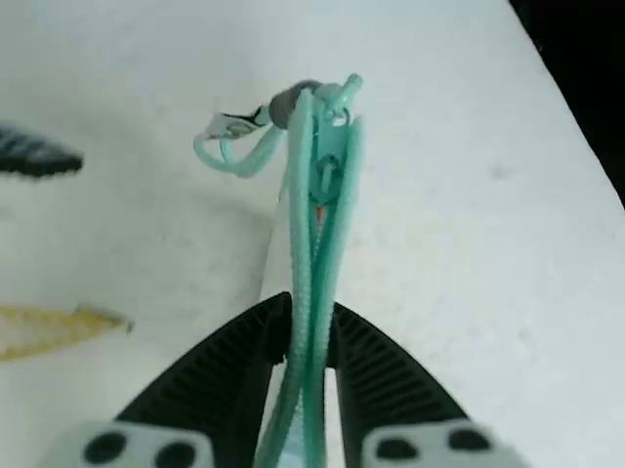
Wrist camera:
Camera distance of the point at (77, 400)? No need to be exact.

11 in

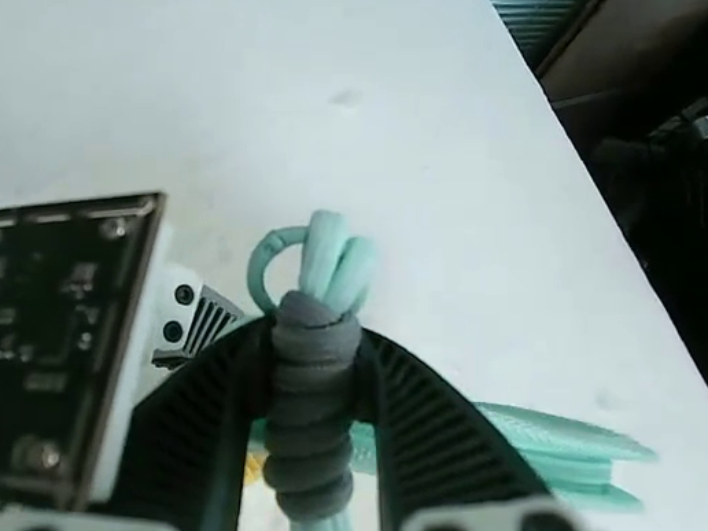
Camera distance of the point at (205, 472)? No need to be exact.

4 in

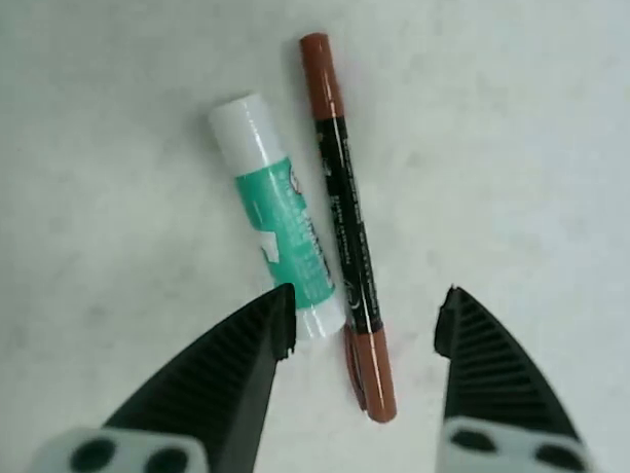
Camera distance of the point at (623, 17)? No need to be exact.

6 in

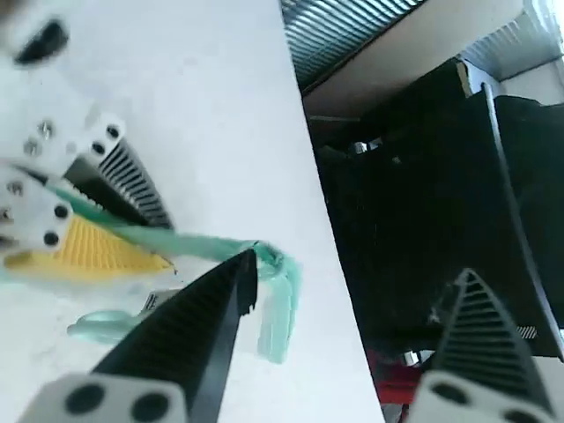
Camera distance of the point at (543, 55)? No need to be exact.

52 in

